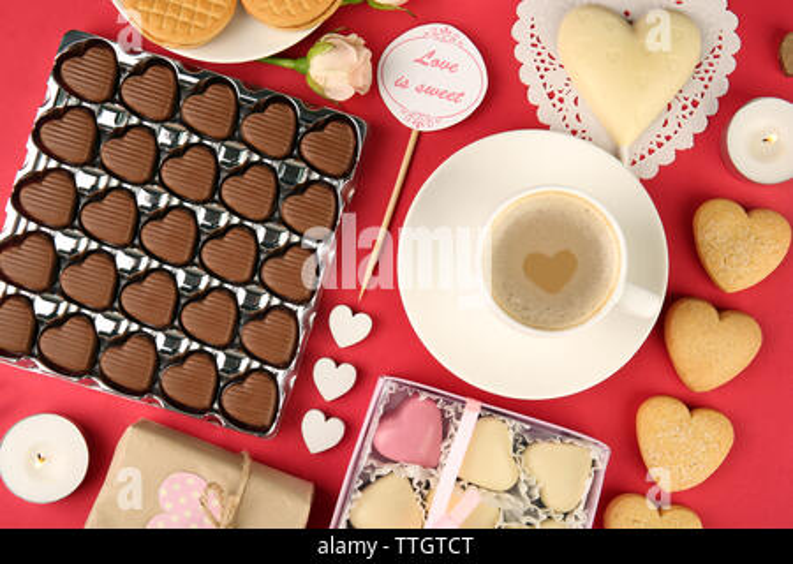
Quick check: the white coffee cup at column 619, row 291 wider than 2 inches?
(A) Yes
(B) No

(A)

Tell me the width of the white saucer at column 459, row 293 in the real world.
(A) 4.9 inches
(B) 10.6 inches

(A)

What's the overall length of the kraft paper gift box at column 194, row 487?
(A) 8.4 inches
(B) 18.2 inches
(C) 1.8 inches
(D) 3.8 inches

(D)

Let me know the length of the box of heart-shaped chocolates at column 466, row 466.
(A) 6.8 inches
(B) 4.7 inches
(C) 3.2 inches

(B)

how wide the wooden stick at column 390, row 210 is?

0.1 inches

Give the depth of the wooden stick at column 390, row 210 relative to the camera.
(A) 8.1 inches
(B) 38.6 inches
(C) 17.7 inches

(C)

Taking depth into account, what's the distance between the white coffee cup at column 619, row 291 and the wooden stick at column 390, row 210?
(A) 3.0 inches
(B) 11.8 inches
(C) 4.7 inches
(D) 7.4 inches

(C)

